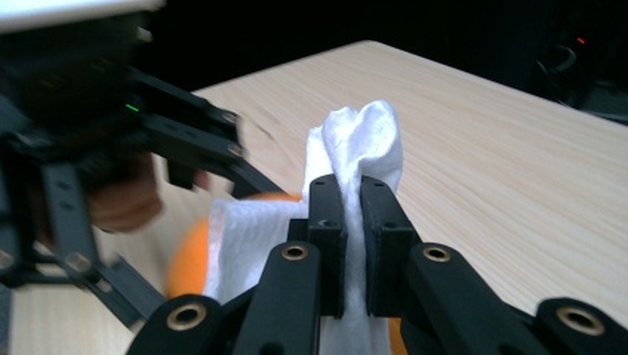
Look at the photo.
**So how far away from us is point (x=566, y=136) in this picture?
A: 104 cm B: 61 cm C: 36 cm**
C

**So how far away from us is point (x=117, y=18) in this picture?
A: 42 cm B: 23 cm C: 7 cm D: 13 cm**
D

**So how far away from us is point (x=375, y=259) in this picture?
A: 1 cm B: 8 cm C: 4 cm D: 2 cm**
B

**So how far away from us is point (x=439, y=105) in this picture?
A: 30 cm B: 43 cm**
B

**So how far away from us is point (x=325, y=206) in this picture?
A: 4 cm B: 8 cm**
B

